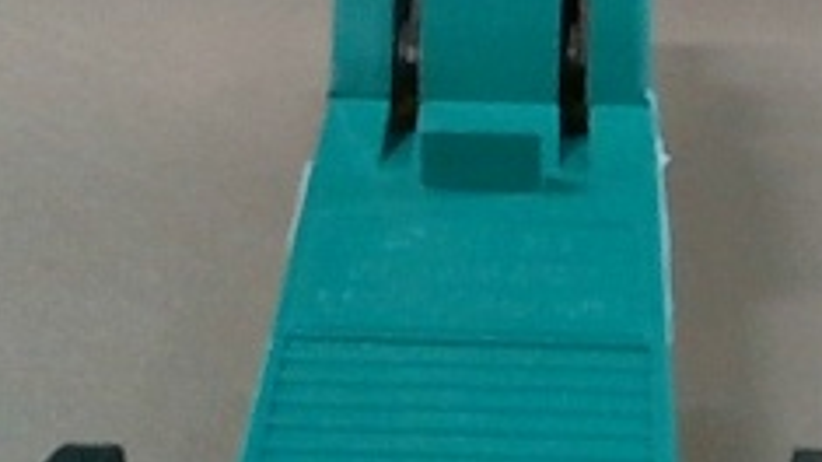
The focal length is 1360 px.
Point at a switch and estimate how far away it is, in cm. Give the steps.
Location: (466, 320)
Opposite edges: (292, 253), (669, 253)
Apparent span = 669 − 292 = 377 px
True span ≈ 4.2 cm
Distance = focal length × true span / apparent span = 1360 × 4.2 / 377 = 15.2 cm
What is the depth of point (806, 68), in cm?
24.0
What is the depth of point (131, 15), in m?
0.252
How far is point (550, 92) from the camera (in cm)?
17.4
